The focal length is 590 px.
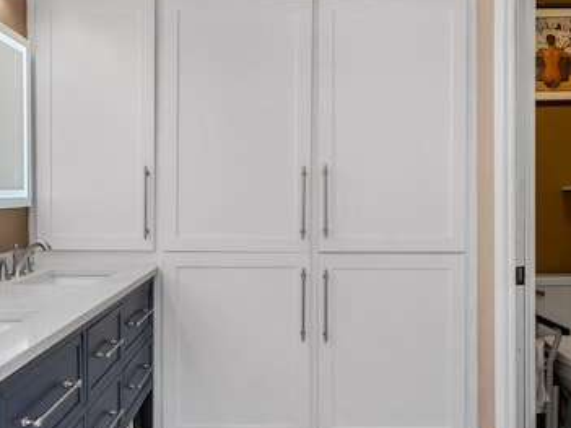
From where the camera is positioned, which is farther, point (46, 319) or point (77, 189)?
point (77, 189)

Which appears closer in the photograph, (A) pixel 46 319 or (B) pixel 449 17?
(A) pixel 46 319

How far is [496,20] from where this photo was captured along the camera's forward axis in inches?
98.2

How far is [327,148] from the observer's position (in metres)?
2.72

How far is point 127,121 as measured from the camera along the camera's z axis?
270cm

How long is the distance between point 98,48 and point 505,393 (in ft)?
7.74

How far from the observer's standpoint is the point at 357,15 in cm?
272

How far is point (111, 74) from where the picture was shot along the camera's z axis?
2.70 m

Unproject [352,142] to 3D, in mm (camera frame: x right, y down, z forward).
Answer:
(309, -334, 2725)

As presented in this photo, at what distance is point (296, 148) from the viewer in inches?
107

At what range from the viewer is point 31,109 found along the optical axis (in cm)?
268

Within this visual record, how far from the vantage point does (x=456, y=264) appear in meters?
2.76

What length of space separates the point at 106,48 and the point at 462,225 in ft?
6.08

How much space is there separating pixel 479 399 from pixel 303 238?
1105mm

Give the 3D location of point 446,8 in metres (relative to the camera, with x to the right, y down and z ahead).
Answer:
(0.75, -0.96, 2.73)

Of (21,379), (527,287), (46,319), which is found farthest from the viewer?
(527,287)

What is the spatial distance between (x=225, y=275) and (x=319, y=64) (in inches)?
42.5

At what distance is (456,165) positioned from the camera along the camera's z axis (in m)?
2.74

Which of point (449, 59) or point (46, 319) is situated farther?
point (449, 59)

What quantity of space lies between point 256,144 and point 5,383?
1.72 metres

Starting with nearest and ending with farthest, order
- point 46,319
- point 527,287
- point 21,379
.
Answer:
point 21,379
point 46,319
point 527,287

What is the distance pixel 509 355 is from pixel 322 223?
3.18 feet

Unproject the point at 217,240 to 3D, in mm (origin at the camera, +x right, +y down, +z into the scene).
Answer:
(-319, 120, 2730)
